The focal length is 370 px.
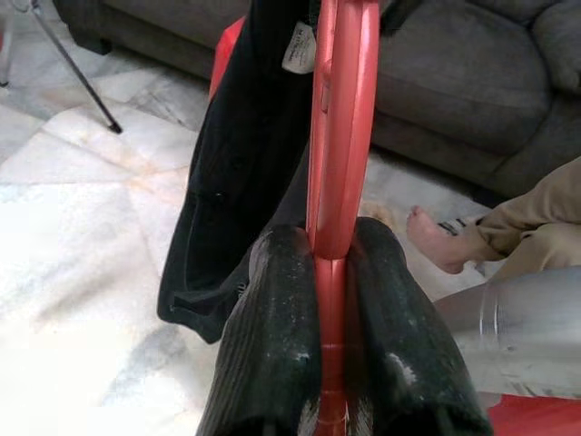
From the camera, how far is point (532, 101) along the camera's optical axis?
963mm

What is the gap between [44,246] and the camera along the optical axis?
2.705ft

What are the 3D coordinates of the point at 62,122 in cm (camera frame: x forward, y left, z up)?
(107.2, 69.2, 28.5)

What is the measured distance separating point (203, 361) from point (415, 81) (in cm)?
85.5

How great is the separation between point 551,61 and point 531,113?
6.01 inches

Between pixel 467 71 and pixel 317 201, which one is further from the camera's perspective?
pixel 467 71

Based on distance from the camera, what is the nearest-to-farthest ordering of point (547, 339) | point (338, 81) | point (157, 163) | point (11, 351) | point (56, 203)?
point (338, 81) < point (547, 339) < point (11, 351) < point (56, 203) < point (157, 163)

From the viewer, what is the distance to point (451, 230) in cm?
115.3

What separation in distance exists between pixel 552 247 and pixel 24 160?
119.9cm

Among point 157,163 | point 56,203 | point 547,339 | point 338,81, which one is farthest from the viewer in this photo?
point 157,163

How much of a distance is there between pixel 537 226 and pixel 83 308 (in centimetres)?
87.8

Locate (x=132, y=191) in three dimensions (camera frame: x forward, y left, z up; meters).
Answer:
(0.970, 0.434, 0.073)

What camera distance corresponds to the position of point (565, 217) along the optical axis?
22.22 inches

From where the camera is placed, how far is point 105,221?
897 mm

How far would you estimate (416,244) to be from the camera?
0.91 metres

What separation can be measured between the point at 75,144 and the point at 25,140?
0.411ft

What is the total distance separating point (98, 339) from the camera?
72.8cm

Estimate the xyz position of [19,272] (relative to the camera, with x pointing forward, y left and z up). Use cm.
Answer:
(77.9, 59.5, -11.4)

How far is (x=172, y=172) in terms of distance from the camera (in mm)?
1039

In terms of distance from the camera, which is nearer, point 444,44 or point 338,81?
point 338,81

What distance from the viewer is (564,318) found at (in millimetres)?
266

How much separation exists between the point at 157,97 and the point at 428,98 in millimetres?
866

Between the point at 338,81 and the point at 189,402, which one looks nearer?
the point at 338,81
